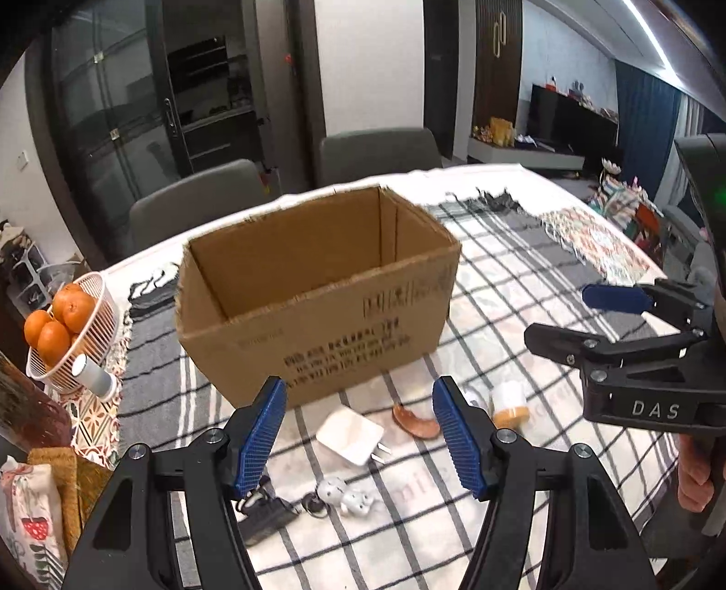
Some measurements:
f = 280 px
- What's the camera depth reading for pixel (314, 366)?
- approx. 9.3 in
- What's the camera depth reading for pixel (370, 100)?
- approx. 49.0 in
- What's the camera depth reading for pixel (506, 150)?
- approx. 86.2 in
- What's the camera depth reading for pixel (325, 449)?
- approx. 9.9 in
